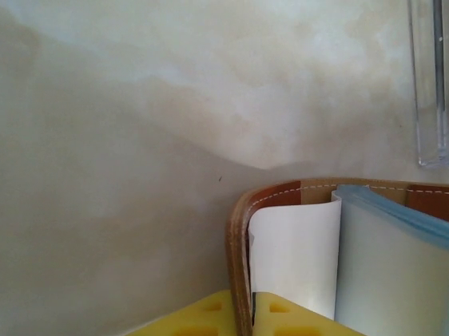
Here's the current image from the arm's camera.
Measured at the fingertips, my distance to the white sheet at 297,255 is 0.03m.
